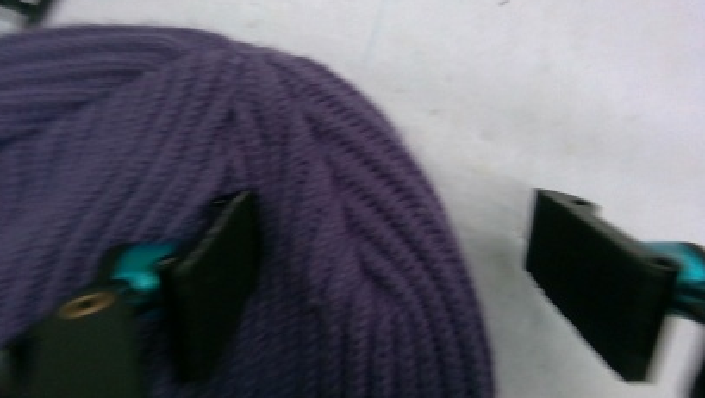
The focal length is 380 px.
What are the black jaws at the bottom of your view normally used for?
Gripping and picking up objects
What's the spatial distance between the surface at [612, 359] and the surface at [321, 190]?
6.7 cm
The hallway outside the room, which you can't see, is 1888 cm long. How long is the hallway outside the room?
1888 cm
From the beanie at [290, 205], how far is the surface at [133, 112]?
4.6 cm
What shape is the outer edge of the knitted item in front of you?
Its outer edge is rounded, like a dome.
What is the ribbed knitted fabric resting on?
The knitted fabric is on a pale, whitish surface.
